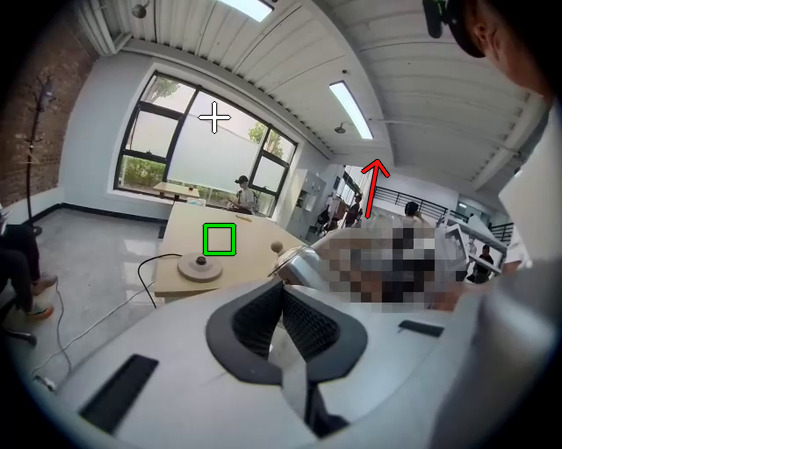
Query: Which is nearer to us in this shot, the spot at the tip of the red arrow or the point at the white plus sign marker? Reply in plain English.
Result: Measured from the camera, the closer of the spot at the tip of the red arrow and the point at the white plus sign marker is the point at the white plus sign marker.
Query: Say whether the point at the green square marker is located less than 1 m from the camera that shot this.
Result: yes
